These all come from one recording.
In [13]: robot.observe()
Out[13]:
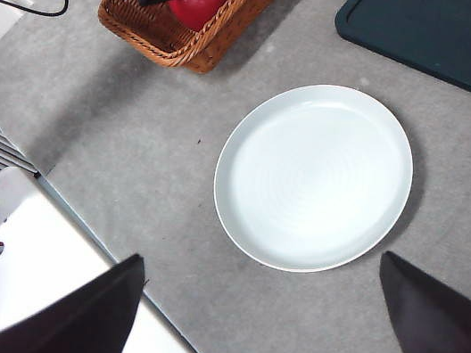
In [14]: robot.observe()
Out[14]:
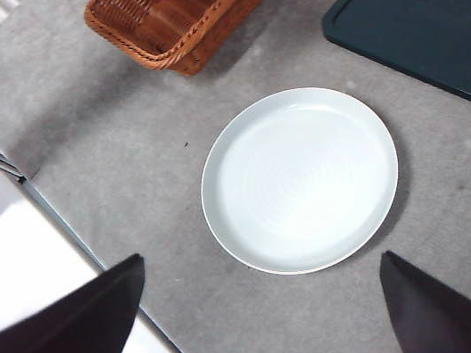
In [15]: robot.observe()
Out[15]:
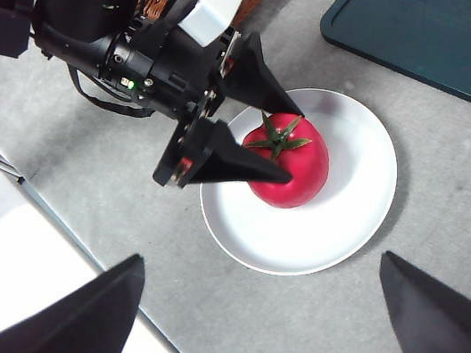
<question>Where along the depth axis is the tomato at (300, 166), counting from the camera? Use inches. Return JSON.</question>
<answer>{"value_in": 12.8}</answer>
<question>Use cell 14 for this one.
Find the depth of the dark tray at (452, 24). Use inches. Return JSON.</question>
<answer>{"value_in": 14.9}</answer>
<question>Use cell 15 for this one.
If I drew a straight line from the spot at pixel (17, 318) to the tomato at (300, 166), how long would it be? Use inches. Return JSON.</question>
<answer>{"value_in": 13.6}</answer>
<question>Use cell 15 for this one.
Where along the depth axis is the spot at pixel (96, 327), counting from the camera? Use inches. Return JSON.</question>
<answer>{"value_in": 3.8}</answer>
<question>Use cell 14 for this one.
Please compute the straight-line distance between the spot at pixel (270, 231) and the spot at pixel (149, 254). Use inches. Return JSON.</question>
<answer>{"value_in": 5.2}</answer>
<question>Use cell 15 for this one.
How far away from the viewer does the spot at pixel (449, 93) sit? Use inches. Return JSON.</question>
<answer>{"value_in": 14.1}</answer>
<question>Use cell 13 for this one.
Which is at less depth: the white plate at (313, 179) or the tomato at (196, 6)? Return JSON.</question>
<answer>{"value": "white plate"}</answer>
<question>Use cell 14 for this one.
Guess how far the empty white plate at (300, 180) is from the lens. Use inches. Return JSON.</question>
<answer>{"value_in": 14.9}</answer>
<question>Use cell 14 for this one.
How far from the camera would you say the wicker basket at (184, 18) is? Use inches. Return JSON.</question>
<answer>{"value_in": 20.7}</answer>
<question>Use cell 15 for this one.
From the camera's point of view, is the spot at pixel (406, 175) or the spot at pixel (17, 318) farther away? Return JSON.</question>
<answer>{"value": "spot at pixel (17, 318)"}</answer>
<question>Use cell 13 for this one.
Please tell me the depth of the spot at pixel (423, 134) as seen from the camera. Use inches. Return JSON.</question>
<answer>{"value_in": 13.9}</answer>
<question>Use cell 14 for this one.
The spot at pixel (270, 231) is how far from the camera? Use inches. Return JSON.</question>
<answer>{"value_in": 14.6}</answer>
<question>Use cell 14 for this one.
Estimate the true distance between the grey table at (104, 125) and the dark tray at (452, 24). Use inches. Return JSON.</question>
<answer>{"value_in": 16.1}</answer>
